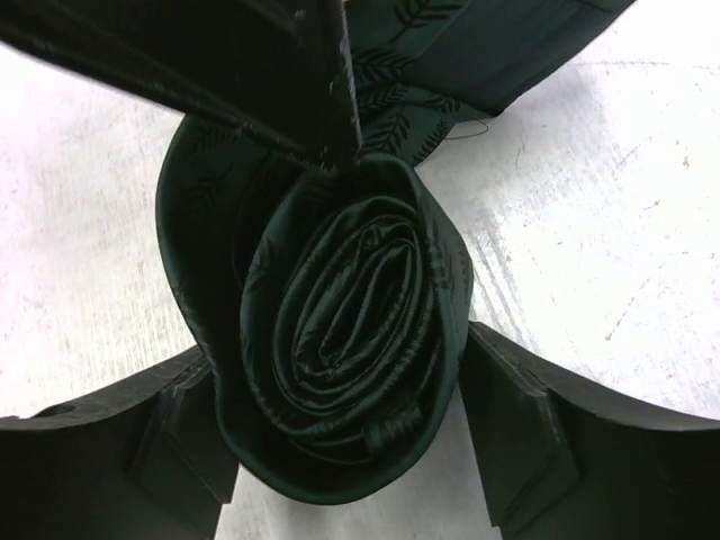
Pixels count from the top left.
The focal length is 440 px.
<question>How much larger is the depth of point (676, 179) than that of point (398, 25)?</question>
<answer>Close to 4.2cm.</answer>
